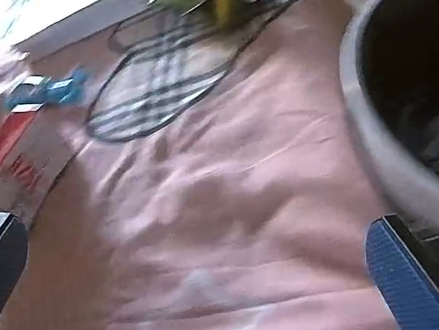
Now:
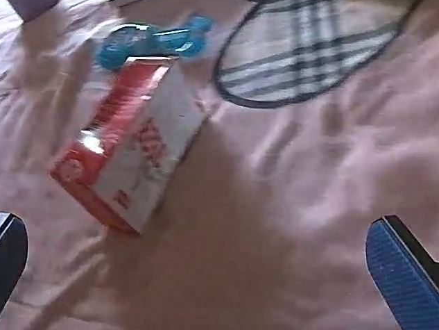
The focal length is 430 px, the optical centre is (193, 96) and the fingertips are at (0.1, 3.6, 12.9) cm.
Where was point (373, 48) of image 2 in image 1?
[205, 87]
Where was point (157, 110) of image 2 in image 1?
[29, 147]
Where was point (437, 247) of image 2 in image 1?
[225, 251]
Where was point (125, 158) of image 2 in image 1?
[2, 186]
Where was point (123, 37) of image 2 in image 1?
[24, 90]
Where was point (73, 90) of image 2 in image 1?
out of view
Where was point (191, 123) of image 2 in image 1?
[62, 158]
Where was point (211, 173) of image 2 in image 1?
[71, 196]
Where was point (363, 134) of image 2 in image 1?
[182, 160]
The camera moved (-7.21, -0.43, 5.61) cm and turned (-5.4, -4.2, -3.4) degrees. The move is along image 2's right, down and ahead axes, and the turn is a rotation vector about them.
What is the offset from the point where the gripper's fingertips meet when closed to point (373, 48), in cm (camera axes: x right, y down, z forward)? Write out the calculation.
Same point in image 1: (205, 87)
Lens distortion: too large to triangulate
Estimated depth ≈ 22.6 cm
Right of the camera ≈ 10.1 cm
Down from the camera ≈ -2.7 cm
Offset = (right, down, depth) - fingertips = (10.1, -2.7, 22.6) - (0.1, 3.6, 12.9) = (10.0, -6.3, 9.7) cm
Between the fingers? no
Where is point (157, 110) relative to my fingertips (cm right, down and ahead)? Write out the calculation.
Same point in image 1: (29, 147)
Lens distortion: too large to triangulate
Estimated depth ≈ 21.9 cm
Right of the camera = (x - centre x) * depth / focal length = (157 - 193) * 21.9 / 430 = -1.8 cm
Down from the camera = (y - centre y) * depth / focal length = (110 - 96) * 21.9 / 430 = 0.7 cm
Offset = (right, down, depth) - fingertips = (-1.8, 0.7, 21.9) - (0.1, 3.6, 12.9) = (-1.9, -2.9, 9.0) cm
Between the fingers? no
